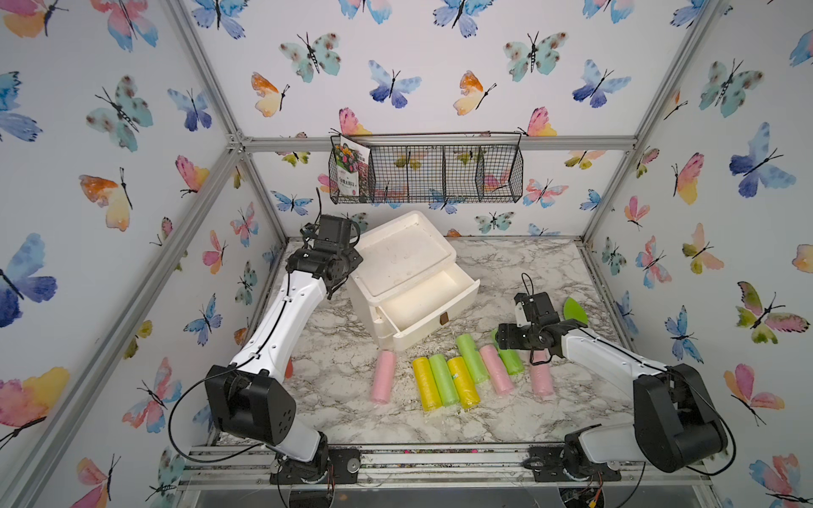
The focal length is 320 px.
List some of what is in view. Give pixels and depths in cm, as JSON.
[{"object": "white drawer cabinet", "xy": [408, 276], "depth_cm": 81.2}]
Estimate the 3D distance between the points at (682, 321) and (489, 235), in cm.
66.3
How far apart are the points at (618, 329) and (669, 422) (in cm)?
64.9
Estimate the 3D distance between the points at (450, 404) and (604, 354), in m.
0.42
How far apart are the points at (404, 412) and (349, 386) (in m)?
0.17
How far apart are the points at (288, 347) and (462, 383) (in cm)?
52.0
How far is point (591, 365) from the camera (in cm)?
57.2
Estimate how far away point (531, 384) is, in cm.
87.9
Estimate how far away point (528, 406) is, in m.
0.84
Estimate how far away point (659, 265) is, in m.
0.89
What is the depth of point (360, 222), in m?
1.22
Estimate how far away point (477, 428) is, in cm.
81.1
